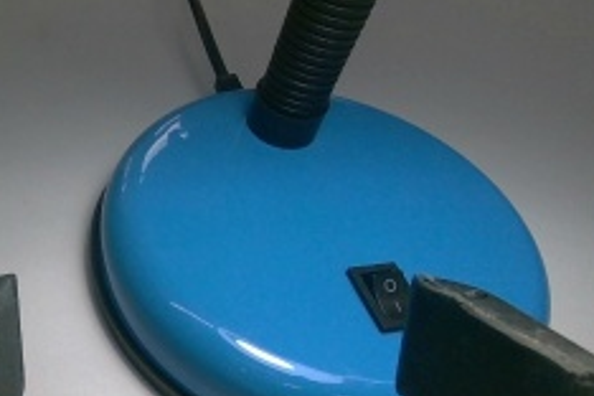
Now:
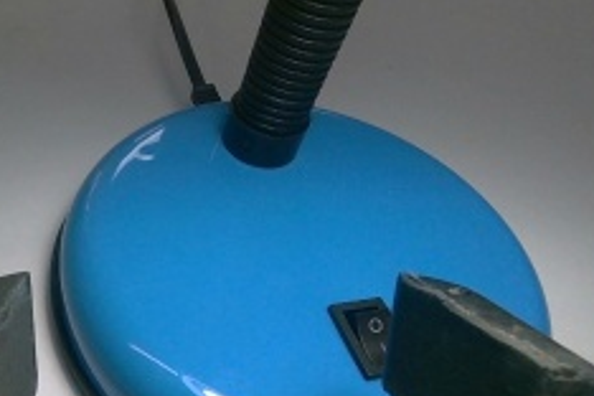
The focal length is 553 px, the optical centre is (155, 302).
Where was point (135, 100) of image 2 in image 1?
[163, 89]
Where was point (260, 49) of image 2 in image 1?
[284, 37]
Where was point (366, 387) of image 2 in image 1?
[382, 338]
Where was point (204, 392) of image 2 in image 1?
[236, 341]
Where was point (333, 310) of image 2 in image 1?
[351, 273]
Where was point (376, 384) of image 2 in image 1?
[391, 337]
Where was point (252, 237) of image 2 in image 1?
[276, 209]
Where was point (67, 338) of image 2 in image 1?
[106, 300]
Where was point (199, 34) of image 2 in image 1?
[221, 29]
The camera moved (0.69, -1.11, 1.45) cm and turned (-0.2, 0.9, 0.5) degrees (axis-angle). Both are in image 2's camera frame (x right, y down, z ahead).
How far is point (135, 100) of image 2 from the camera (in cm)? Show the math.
Same point in image 1: (163, 89)
Lens distortion: small
Corrected for the turn = (163, 89) rotated by (0.2, -0.9, -0.5) degrees = (152, 87)
Disparity in x = 152 − 135 = 17 px
Pixels from centre = 152 − 155 = -3 px
Depth = (focal length × move right − pixels from centre × move ahead) ÷ disparity = (553 × 0.69 − (-3) × 1.45) ÷ 17 = (381.57 − (-4.35)) ÷ 17 = 385.92 ÷ 17 = 22.7 cm
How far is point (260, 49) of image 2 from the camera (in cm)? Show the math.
Same point in image 1: (284, 37)
Lens distortion: small
Corrected for the turn = (284, 37) rotated by (0.2, -0.9, -0.5) degrees = (273, 34)
Disparity in y = 34 − 49 = -15 px
Pixels from centre = 34 − 302 = -268 px
Depth = (focal length × move down − pixels from centre × move ahead) ÷ disparity = (553 × (-1.11) − (-268) × 1.45) ÷ (-15) = (-613.83 − (-388.6)) ÷ (-15) = -225.23 ÷ (-15) = 15.0 cm
